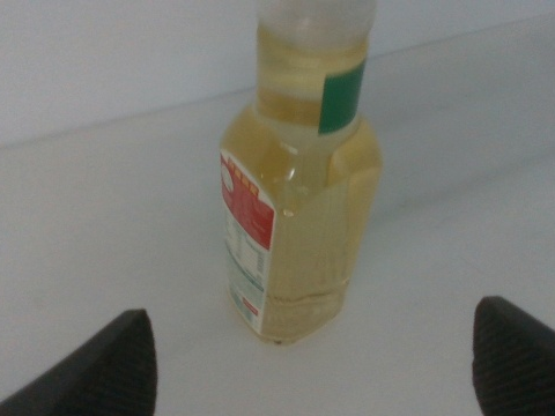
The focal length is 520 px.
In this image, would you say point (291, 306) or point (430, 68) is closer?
point (291, 306)

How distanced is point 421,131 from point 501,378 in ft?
1.175

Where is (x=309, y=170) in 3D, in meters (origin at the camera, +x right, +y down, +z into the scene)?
(0.013, -0.015, 0.208)

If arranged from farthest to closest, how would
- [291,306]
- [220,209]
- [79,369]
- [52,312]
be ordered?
[220,209]
[52,312]
[291,306]
[79,369]

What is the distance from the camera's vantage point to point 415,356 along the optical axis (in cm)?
29.4

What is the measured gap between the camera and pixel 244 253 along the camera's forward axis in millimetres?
246

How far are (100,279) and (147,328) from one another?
22.8 cm

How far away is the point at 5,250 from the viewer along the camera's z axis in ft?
1.109

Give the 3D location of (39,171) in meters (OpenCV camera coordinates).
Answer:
(-0.171, -0.026, 0.389)

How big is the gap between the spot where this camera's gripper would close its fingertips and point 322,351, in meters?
0.184

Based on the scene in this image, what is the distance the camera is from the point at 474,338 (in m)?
0.115

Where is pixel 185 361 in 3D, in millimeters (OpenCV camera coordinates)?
(-50, 83, 288)

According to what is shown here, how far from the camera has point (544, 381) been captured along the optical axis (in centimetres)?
8.6

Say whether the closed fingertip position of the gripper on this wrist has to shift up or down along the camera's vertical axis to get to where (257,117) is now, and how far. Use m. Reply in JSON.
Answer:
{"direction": "up", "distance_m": 0.067}

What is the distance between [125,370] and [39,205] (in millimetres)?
299

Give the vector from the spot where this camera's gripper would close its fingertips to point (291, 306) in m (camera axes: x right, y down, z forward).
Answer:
(-0.003, 0.022, 0.151)

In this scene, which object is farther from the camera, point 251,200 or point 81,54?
point 81,54

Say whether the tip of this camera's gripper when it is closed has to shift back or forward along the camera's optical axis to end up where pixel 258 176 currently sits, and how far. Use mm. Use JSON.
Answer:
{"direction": "forward", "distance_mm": 87}

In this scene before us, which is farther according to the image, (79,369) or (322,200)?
(322,200)

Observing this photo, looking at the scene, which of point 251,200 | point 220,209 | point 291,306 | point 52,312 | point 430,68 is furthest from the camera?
point 430,68

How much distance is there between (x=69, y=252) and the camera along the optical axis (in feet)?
1.109

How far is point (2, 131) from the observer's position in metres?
0.400

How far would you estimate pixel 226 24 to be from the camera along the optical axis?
1.358 feet

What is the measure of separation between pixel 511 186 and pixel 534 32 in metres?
0.266

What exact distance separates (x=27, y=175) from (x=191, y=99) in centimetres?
14.3

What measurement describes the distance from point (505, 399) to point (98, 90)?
38.0 cm

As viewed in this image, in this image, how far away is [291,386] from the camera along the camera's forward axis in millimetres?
279
